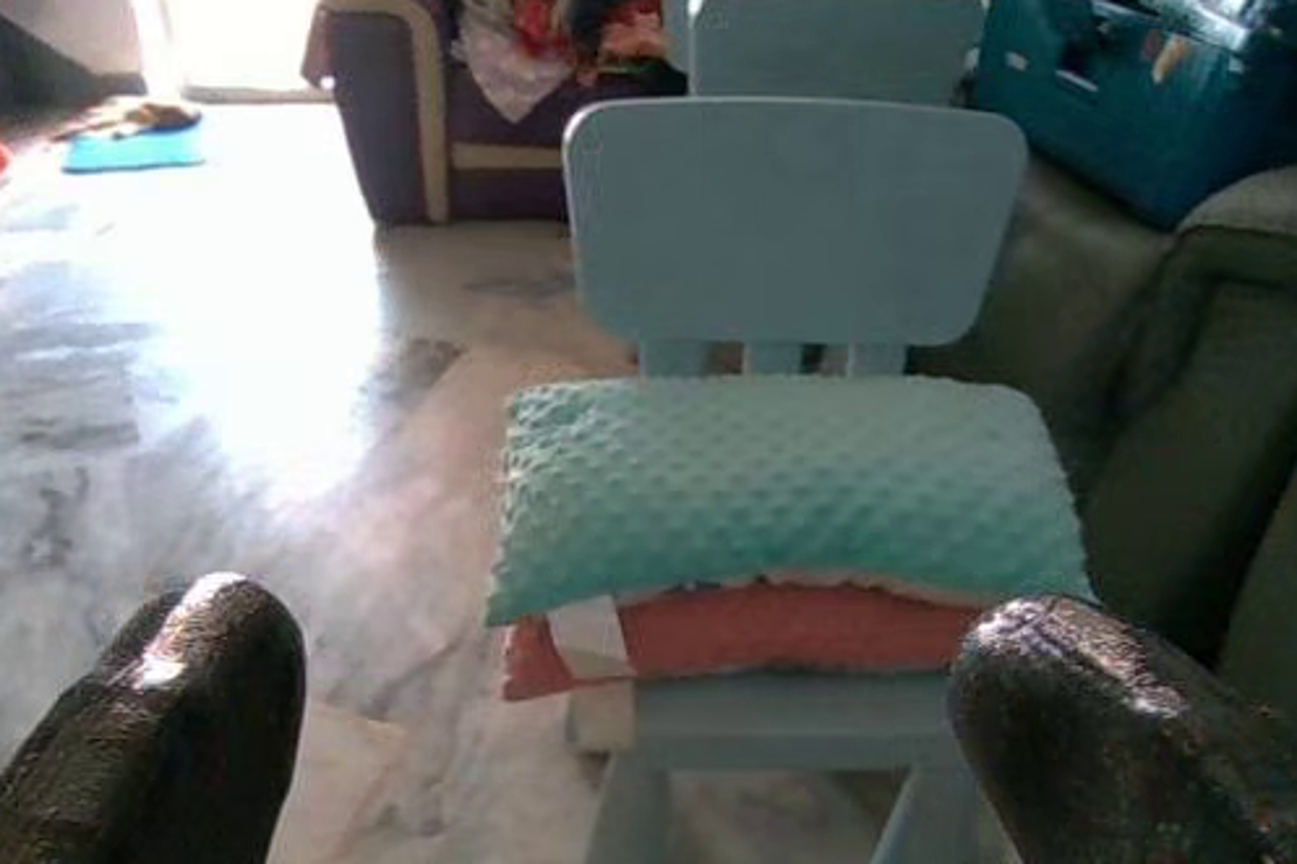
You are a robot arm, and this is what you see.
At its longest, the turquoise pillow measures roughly 40.8 cm.
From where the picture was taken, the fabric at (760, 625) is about 76.1 cm away.
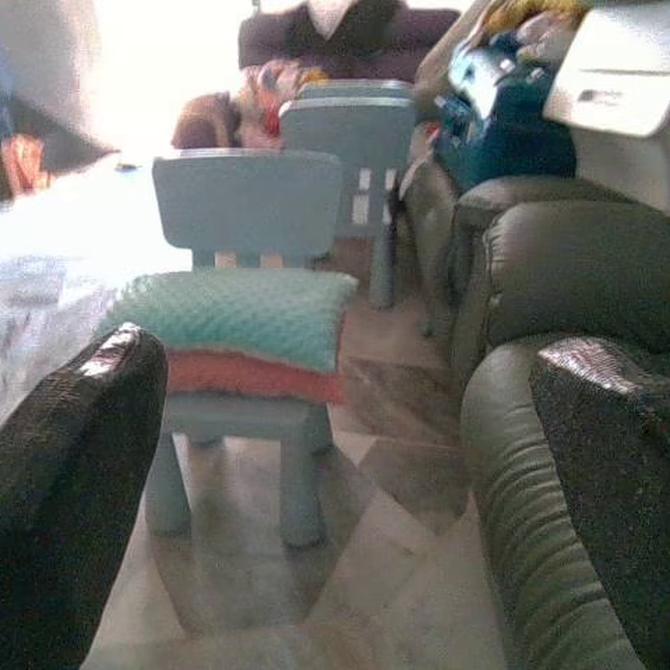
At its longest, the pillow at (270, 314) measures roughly 39.5 cm.
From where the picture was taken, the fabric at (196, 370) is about 95.3 cm away.
